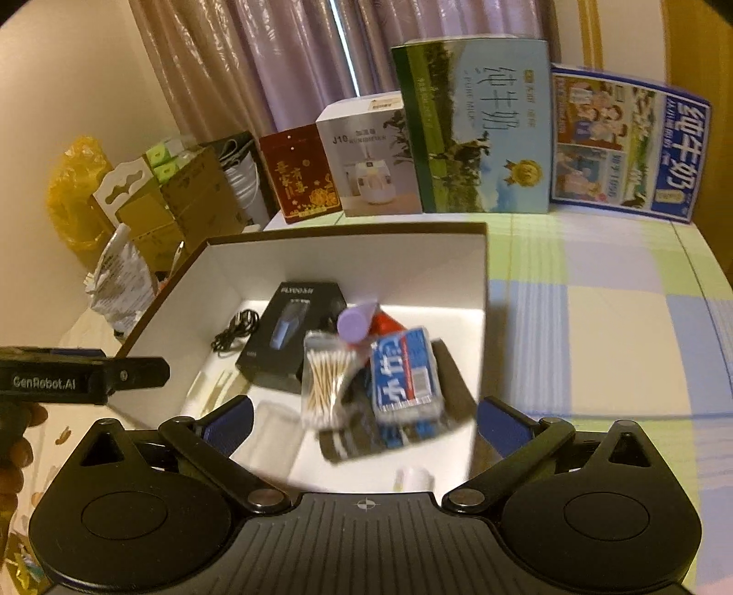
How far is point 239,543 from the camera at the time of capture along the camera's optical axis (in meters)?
0.043

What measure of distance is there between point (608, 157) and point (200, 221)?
1195mm

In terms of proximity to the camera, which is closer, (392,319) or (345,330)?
(345,330)

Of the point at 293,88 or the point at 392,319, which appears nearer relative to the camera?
the point at 392,319

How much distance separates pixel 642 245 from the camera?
372mm

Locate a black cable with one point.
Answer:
(234, 334)

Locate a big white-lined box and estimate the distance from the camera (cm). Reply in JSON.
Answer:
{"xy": [412, 256], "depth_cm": 33.7}

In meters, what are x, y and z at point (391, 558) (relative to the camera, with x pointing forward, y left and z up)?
(0.043, -0.004, -0.037)

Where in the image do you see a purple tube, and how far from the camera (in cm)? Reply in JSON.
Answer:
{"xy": [355, 323], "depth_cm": 30.0}

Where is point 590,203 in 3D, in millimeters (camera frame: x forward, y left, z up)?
(447, -361, 182)

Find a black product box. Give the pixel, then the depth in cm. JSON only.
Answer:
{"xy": [293, 339], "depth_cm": 34.2}

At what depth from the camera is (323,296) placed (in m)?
0.376

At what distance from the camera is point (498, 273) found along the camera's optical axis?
1.323ft

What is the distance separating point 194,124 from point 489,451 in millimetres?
1937

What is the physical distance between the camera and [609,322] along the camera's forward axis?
314 mm

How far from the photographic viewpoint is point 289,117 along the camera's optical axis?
52.12 inches

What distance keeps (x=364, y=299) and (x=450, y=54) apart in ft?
1.084

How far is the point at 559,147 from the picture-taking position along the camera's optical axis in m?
0.407

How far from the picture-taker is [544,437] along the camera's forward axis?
0.077m

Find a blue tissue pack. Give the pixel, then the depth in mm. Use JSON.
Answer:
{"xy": [406, 375], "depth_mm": 278}

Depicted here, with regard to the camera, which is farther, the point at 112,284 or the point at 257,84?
the point at 257,84

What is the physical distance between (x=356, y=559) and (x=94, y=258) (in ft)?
5.457
